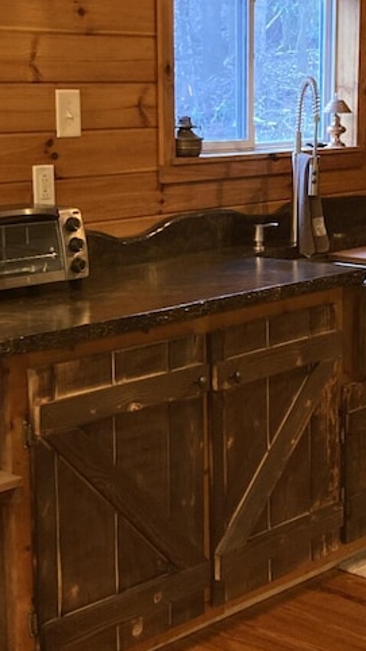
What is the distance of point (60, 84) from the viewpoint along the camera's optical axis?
3130mm

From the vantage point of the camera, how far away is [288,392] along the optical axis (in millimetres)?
3082

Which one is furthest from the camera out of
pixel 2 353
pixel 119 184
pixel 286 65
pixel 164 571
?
pixel 286 65

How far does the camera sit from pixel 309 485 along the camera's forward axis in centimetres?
321

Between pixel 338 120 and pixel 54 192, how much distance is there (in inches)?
48.6

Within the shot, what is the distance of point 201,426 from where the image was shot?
284 cm

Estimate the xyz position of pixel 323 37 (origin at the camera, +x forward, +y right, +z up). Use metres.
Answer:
(4.09, 0.48, 0.99)

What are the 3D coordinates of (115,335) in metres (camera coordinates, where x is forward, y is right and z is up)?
(2.58, -0.14, -0.02)

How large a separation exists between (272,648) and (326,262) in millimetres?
1179

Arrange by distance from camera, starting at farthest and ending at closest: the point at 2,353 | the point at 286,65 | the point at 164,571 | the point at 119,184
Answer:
the point at 286,65
the point at 119,184
the point at 164,571
the point at 2,353

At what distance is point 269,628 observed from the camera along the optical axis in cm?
305

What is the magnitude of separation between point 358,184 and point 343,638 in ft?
5.67

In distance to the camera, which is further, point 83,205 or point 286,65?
point 286,65

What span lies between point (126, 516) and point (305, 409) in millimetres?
655

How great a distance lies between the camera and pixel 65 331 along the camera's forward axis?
246 cm

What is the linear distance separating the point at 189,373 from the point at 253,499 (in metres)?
0.44

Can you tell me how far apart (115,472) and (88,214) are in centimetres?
87

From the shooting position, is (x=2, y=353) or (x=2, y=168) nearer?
(x=2, y=353)

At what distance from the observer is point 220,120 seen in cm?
375

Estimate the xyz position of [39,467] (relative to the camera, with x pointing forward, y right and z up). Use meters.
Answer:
(2.50, -0.30, -0.29)

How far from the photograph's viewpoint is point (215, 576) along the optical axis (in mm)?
2965

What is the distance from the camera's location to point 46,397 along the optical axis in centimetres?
249

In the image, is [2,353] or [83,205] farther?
[83,205]
